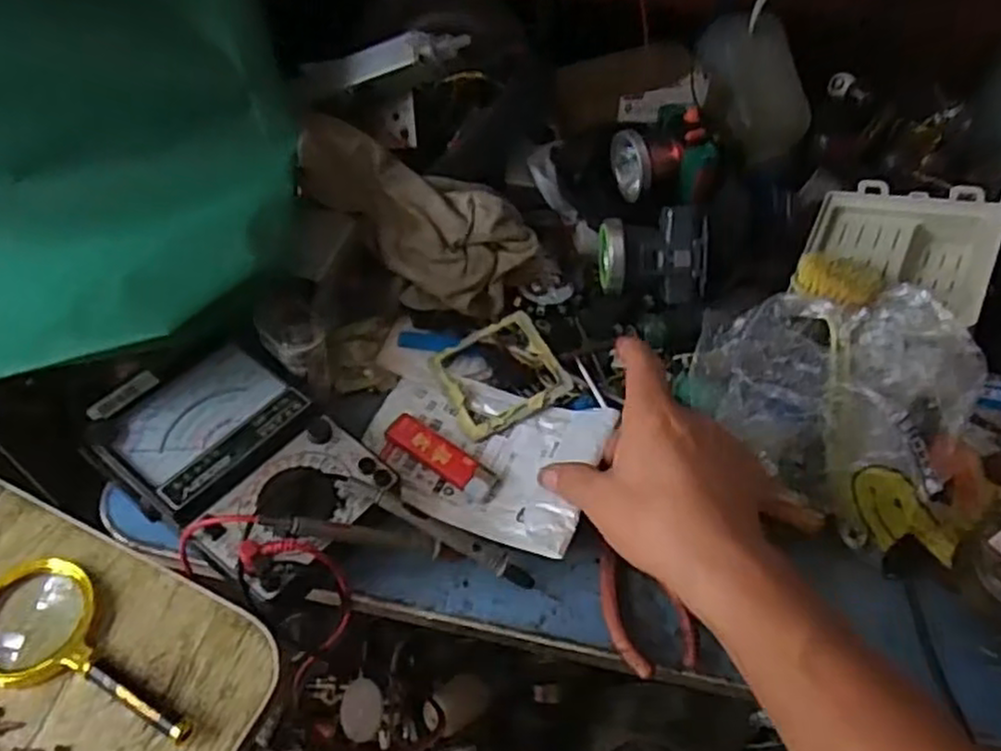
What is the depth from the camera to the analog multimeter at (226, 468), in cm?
46.1
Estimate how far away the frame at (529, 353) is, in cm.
53.5
